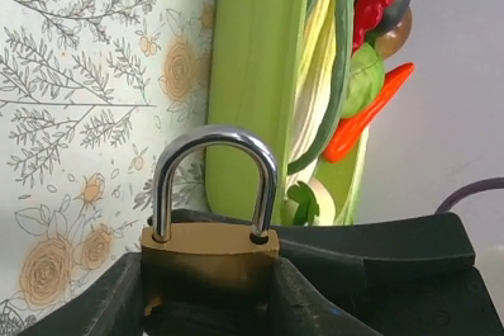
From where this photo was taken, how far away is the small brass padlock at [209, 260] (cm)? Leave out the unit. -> 14.1
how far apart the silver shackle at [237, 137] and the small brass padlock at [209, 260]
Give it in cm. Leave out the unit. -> 3.5
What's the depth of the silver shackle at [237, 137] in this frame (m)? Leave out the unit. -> 0.138
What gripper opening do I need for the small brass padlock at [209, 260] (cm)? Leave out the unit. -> 3.3
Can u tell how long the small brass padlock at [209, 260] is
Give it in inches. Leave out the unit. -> 2.0
